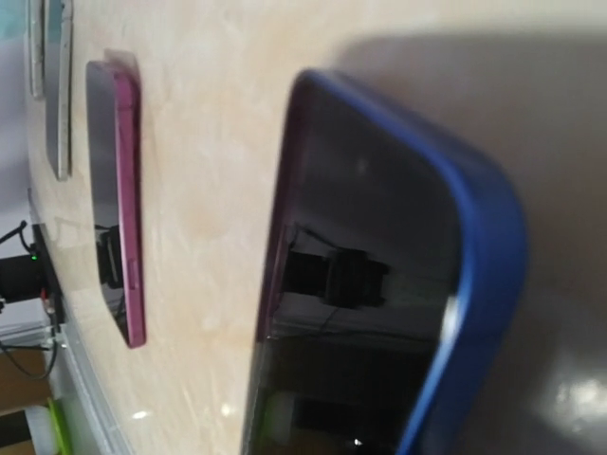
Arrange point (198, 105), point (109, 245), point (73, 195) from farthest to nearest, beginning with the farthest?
point (73, 195) → point (109, 245) → point (198, 105)

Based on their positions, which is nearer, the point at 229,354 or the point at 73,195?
the point at 229,354

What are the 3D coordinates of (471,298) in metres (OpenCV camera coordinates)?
(0.023, 0.009, 0.062)

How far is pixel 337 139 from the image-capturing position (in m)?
0.086

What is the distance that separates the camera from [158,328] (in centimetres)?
22.5

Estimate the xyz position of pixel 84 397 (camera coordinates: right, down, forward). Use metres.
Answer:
(-0.239, 0.189, 0.497)

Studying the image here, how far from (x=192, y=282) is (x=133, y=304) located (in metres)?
0.074

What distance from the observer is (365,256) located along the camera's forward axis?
0.084 meters

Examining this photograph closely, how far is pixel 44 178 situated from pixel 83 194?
0.261 metres

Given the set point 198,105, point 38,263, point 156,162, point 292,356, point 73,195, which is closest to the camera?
point 292,356

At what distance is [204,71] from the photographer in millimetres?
147

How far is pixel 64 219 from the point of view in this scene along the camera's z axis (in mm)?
436

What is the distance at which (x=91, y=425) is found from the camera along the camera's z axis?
0.495 meters

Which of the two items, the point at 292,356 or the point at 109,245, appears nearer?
the point at 292,356

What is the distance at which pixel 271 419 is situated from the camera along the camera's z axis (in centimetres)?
12.8

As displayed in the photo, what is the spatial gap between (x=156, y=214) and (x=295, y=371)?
0.114 meters

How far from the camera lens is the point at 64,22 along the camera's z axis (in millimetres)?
308

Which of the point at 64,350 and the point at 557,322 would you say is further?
the point at 64,350

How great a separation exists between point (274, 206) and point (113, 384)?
30.7 cm

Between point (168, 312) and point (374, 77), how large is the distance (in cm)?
15.4

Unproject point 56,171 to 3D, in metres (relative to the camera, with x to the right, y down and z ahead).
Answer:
(-0.198, -0.046, 0.368)

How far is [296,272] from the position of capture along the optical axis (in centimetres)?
10.7

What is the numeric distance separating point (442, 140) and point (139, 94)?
164mm
